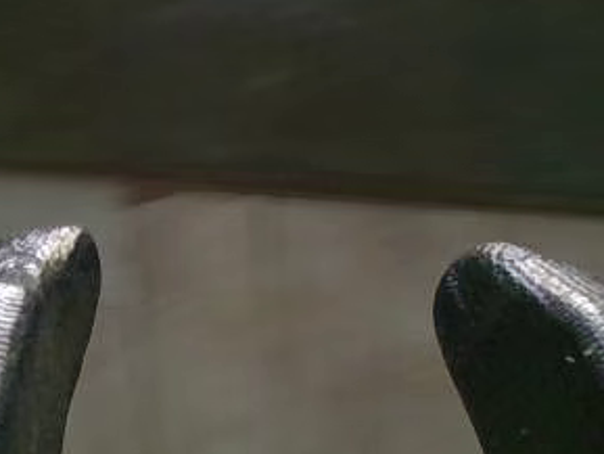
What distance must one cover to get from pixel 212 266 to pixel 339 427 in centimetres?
9.7

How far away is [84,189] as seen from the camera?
277 mm

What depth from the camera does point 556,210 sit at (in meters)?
0.246

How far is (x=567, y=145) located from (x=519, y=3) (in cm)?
4.2

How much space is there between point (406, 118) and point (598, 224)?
3.07 inches

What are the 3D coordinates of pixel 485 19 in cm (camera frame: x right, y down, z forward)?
(4.4, -5.0, 20.9)

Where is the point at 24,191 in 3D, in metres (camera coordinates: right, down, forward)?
(-0.094, -0.012, 0.281)

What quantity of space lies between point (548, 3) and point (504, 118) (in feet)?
0.104

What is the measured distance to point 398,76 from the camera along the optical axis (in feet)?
0.721

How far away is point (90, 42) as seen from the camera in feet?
0.724

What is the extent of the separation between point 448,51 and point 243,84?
0.173 feet

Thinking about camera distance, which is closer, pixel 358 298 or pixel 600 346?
pixel 600 346

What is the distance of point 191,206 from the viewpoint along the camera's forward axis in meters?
0.276

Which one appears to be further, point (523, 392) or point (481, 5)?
point (481, 5)

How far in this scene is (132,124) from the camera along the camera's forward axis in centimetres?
23.6

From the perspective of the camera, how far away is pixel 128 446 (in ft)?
1.226

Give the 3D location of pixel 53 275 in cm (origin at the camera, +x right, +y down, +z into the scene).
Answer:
(-2.5, 0.5, 8.2)

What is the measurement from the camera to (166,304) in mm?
311

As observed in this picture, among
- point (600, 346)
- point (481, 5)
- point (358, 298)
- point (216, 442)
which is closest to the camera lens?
point (600, 346)

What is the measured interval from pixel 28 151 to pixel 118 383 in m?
0.133

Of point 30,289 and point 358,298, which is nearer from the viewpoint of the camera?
point 30,289

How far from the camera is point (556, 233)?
10.61 inches

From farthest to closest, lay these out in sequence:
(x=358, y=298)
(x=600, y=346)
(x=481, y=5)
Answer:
1. (x=358, y=298)
2. (x=481, y=5)
3. (x=600, y=346)
